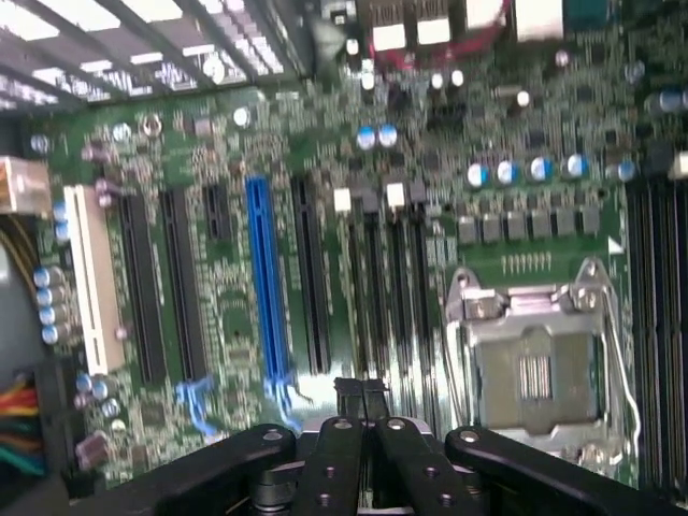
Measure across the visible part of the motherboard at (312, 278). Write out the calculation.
True size ≈ 27.0 cm
Edge pixels: (45, 302), (633, 251)
Apparent size = √((633 - 45)² + (302 - 251)²) = 590 px
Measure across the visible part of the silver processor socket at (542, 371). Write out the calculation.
True size ≈ 7.3 cm
Edge pixels: (456, 377), (623, 366)
Apparent size = √((623 - 456)² + (377 - 366)²) = 167 px
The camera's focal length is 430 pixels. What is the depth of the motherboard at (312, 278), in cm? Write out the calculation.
Depth = focal length × true size / apparent size = 430 × 27.0 / 590 = 19.7 cm
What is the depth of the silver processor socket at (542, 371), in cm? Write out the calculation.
Depth = focal length × true size / apparent size = 430 × 7.3 / 167 = 18.8 cm
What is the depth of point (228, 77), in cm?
18.0
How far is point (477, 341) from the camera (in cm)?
18.8
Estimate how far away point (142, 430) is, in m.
0.209
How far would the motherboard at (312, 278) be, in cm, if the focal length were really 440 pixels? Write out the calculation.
Depth = focal length × true size / apparent size = 440 × 27.0 / 590 = 20.1 cm
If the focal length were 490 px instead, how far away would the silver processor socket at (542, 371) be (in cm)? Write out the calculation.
Depth = focal length × true size / apparent size = 490 × 7.3 / 167 = 21.4 cm
